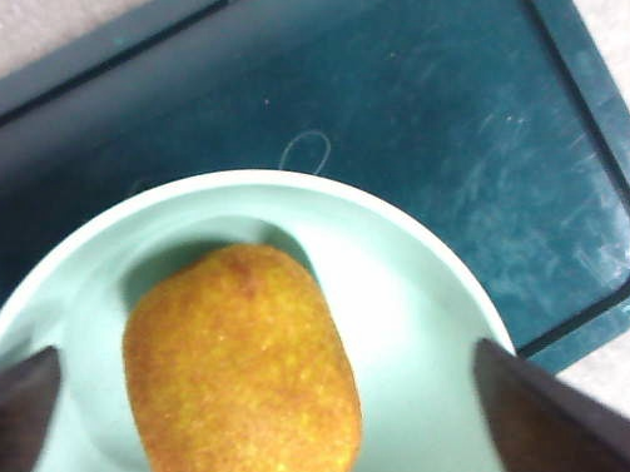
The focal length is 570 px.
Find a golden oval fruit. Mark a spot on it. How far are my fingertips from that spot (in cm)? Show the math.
Where the fingertips would meet: at (274, 357), depth ≈ 12.3 cm
Golden oval fruit: at (242, 379), depth ≈ 13.2 cm
Ahead = object depth − fingertip depth = 13.2 − 12.3 = 0.9 cm
Right of the fingertips ≈ -0.7 cm
Down from the fingertips ≈ 0.7 cm
Distance = √(ahead² + right² + down²) = √(0.9² + (-0.7)² + 0.7²) = 1.3 cm
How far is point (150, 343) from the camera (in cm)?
13.7
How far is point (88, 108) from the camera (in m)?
0.177
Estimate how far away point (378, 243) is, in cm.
15.0
